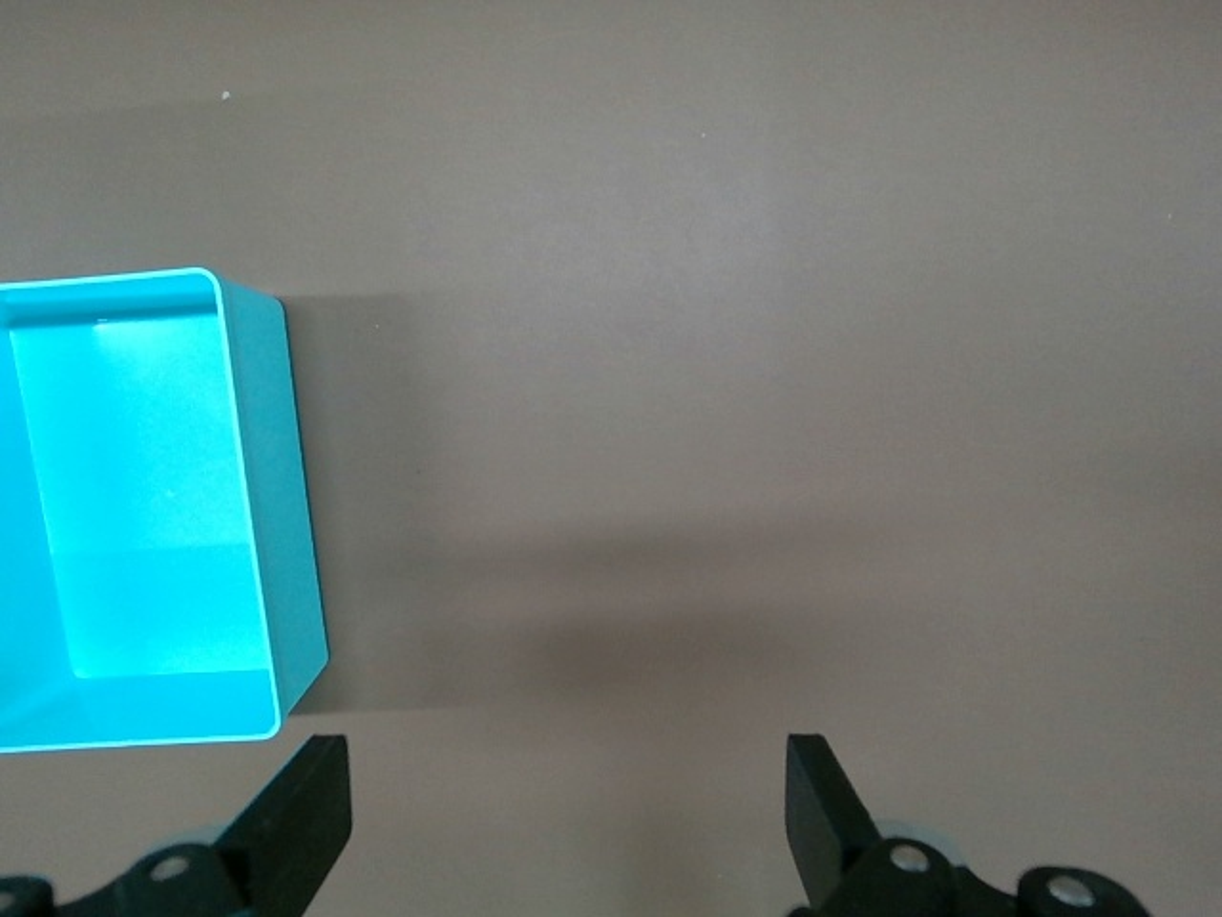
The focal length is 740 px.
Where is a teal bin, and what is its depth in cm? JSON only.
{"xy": [163, 610], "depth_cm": 60.6}
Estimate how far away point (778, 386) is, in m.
0.56
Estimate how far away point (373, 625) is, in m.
0.60
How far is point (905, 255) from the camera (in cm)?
54.1
